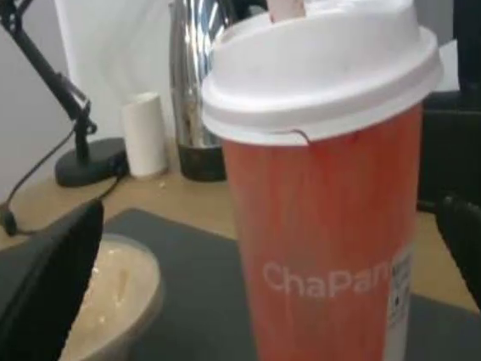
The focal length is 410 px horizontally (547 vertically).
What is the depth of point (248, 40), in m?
0.129
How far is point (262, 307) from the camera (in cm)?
16.2
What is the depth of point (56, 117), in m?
1.128
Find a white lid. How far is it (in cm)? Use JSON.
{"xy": [326, 74], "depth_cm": 11.7}
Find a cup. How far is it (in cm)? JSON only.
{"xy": [311, 98], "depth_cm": 11.8}
